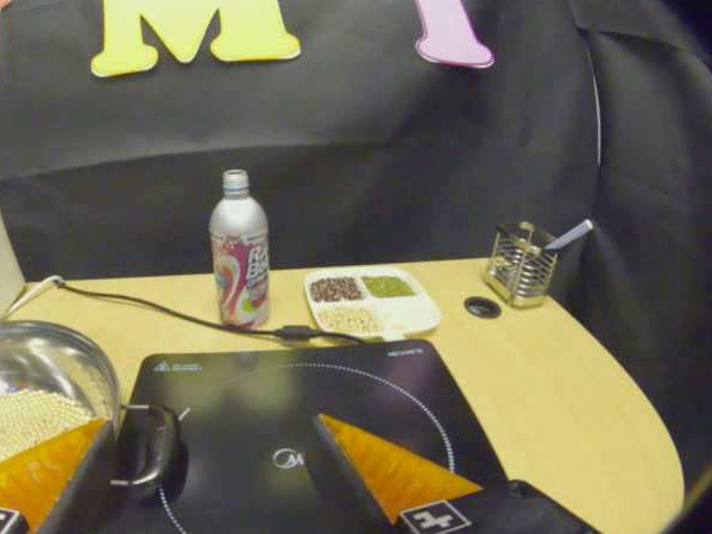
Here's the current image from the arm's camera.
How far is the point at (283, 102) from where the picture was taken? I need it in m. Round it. About 0.60 m.
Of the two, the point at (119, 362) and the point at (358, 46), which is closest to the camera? The point at (119, 362).
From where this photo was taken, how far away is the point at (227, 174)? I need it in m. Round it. About 0.38 m.
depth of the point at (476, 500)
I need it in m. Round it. About 0.08 m.
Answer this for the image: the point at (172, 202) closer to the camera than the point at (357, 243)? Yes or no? Yes.
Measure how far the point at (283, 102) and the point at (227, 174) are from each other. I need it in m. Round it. About 0.30 m.
